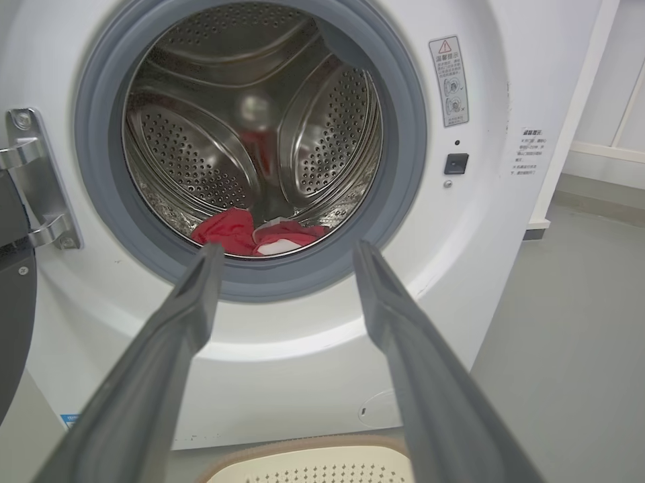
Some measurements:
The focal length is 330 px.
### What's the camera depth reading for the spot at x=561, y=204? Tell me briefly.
Close to 57.7 inches.

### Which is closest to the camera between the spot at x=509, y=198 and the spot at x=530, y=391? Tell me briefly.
Closer: the spot at x=509, y=198

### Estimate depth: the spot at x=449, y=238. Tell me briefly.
Around 15.7 inches.

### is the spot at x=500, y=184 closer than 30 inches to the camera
Yes

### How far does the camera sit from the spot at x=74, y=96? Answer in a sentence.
I'd say 10.3 inches.

